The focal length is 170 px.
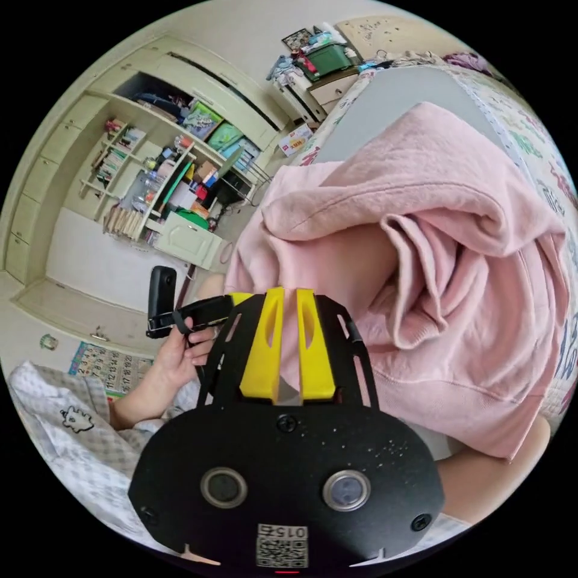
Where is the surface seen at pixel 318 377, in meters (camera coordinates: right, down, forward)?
(0.012, 0.034, 0.064)

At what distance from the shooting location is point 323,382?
0.062m

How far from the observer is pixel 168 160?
114.4 cm

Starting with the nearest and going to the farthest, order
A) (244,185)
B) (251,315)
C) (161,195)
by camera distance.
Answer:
(251,315)
(161,195)
(244,185)

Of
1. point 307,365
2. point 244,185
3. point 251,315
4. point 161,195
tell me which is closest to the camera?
point 307,365

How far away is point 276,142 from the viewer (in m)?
1.677

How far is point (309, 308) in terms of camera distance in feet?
0.325

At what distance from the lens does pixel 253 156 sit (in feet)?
5.541

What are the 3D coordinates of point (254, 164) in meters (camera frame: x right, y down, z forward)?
(-0.428, -1.551, 1.696)

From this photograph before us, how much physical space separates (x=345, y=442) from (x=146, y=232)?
2076mm

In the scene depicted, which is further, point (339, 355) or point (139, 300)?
point (139, 300)

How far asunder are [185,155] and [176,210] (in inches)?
24.31

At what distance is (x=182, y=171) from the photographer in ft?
4.161

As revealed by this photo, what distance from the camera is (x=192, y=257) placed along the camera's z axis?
5.499 ft

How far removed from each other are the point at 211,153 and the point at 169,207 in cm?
73.8

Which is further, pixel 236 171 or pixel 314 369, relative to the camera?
pixel 236 171

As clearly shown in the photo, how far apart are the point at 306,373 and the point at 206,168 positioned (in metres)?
2.136

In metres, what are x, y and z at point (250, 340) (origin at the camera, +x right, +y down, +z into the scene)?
(-0.019, 0.023, 0.080)

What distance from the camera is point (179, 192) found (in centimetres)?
148.0

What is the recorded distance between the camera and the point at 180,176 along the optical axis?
127.2 cm

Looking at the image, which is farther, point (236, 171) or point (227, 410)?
point (236, 171)

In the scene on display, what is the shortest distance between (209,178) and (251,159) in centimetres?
61.4
